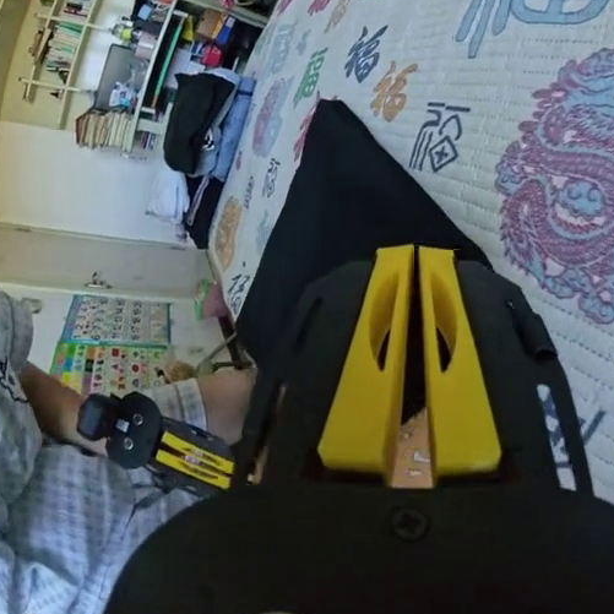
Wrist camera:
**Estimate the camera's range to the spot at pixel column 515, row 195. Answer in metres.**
0.159 m

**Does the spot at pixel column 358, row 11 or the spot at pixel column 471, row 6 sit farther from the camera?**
The spot at pixel column 358, row 11

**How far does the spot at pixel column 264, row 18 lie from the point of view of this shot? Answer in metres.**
1.699 m

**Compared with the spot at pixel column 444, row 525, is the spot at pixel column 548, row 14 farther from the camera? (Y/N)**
Y

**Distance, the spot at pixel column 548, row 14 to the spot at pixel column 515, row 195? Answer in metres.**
0.128 m

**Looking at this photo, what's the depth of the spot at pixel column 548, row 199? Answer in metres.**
0.141 m

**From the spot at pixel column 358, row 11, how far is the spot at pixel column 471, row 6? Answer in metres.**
0.201 m

